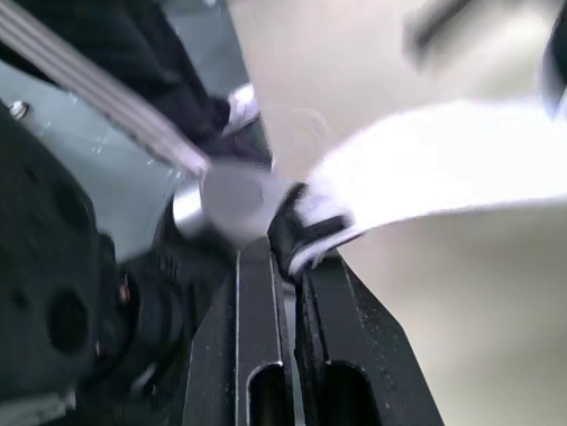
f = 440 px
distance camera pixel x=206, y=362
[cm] 6.3
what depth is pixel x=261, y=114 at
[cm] 26.2
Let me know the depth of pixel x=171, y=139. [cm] 89.5
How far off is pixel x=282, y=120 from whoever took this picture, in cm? 25.1
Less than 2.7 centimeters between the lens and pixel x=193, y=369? No.
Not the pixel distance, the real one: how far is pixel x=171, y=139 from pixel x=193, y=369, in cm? 87.7
